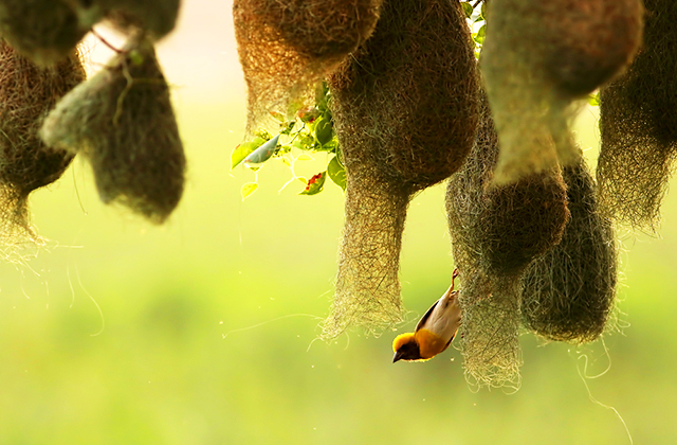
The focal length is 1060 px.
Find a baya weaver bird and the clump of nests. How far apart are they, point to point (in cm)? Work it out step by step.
Baya weaver bird: at (431, 330), depth ≈ 156.1 cm
Clump of nests: at (497, 251), depth ≈ 137.7 cm
Gap in the image plane ≈ 13.9 cm
Depth gap = 156.1 - 137.7 = 18.4 cm
Total distance = √(gap in the image plane² + depth gap²) = √(13.9² + 18.4²) = 23.1 cm
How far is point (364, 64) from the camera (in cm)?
122.9
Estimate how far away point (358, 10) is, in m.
1.095
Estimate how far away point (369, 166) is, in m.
1.313
